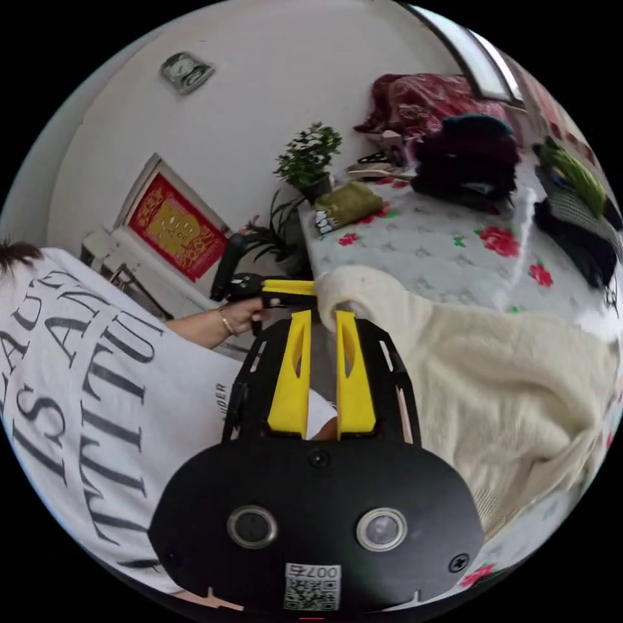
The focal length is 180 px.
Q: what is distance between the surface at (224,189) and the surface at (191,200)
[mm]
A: 431 millimeters
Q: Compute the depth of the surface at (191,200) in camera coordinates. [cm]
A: 138.8 centimeters
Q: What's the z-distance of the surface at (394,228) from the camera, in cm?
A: 67.4 centimeters
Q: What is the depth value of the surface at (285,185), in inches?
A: 52.2 inches
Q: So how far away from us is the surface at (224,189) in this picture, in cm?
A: 130.1 centimeters
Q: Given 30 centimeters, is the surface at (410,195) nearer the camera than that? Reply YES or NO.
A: NO
